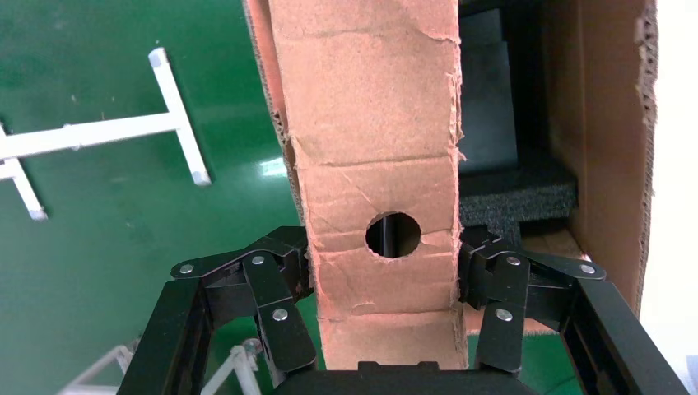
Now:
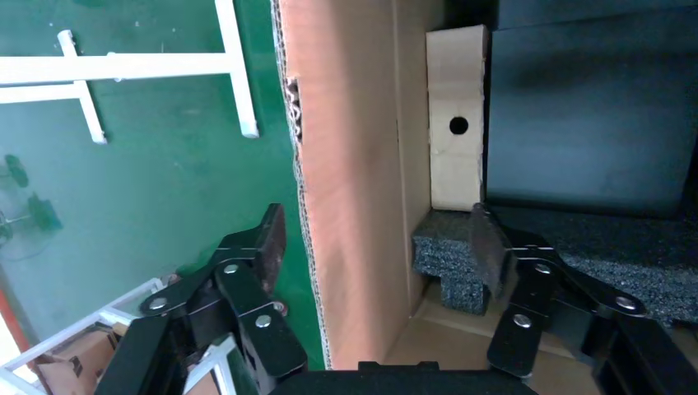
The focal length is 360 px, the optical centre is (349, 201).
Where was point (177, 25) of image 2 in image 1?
[116, 94]
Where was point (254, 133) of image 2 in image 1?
[207, 180]
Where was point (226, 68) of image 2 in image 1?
[173, 125]
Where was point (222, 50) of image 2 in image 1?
[165, 110]
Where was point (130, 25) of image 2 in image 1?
[66, 99]
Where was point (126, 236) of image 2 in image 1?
[77, 312]
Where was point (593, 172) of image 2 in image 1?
[465, 148]
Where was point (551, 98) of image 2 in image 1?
hidden
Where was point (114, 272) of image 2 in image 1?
[65, 356]
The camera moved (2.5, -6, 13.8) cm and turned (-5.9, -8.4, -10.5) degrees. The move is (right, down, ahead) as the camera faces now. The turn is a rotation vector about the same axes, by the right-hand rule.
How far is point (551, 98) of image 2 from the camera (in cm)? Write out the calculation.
In image 1: hidden, so can't triangulate
Estimated depth ≈ 31.6 cm
